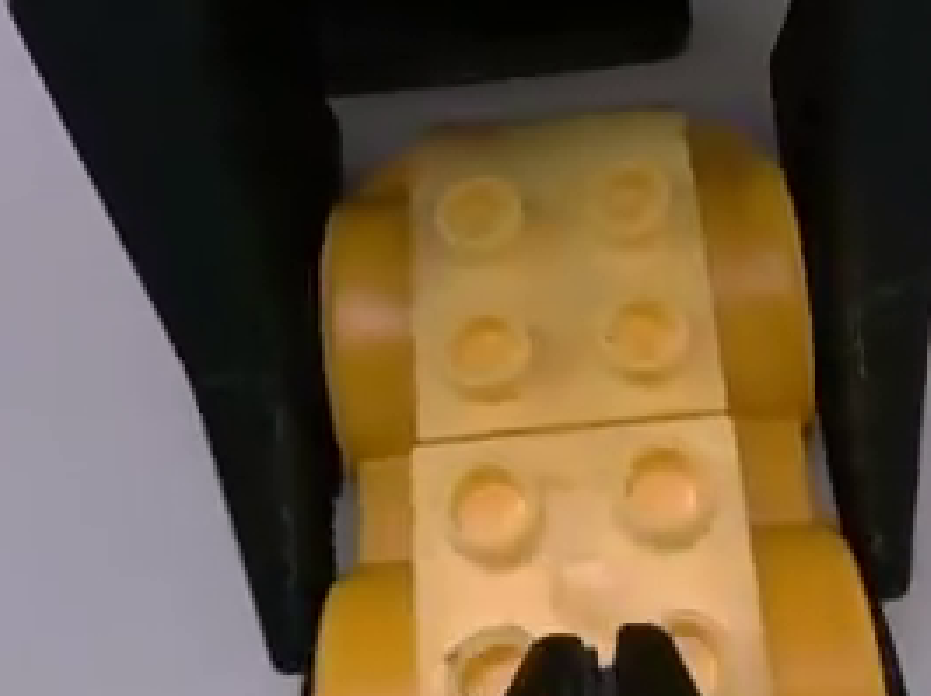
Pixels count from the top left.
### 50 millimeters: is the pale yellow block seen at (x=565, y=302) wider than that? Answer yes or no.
no

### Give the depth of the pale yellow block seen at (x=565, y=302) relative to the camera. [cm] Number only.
14.1

